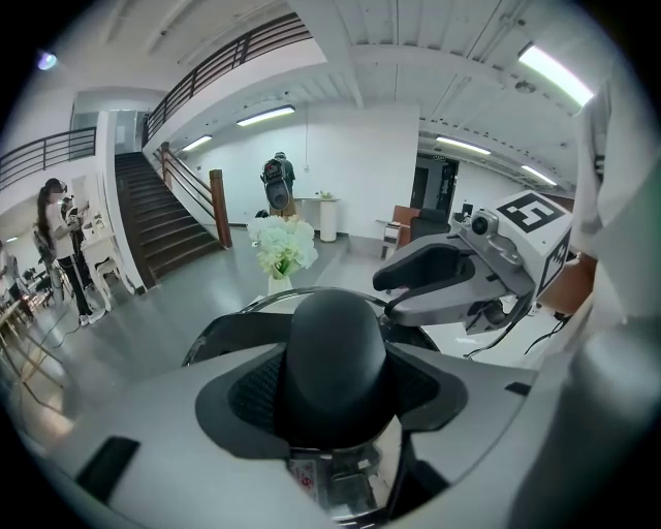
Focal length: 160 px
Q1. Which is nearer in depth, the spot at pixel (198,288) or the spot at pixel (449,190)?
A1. the spot at pixel (198,288)

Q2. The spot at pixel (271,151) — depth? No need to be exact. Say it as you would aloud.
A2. two hundred sixty-six centimetres

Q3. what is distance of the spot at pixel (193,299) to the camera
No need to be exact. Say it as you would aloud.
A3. one hundred twenty-eight centimetres

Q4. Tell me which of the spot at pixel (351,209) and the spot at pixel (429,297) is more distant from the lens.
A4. the spot at pixel (351,209)

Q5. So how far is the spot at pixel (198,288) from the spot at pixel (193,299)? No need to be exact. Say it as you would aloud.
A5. eighteen centimetres

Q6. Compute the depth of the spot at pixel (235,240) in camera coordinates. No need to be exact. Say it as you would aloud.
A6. two hundred seventy-one centimetres

